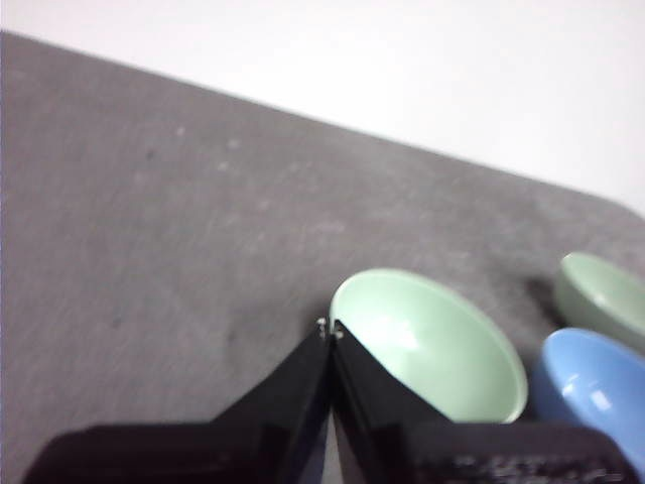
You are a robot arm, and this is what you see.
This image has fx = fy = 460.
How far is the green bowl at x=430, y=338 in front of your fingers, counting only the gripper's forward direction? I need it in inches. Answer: About 7.7 inches.
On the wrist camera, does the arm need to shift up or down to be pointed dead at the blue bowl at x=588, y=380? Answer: Down.
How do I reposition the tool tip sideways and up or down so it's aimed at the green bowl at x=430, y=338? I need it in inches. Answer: 3.1 inches to the right and 4.9 inches down.
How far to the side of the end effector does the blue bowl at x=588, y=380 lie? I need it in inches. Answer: 8.7 inches to the right.
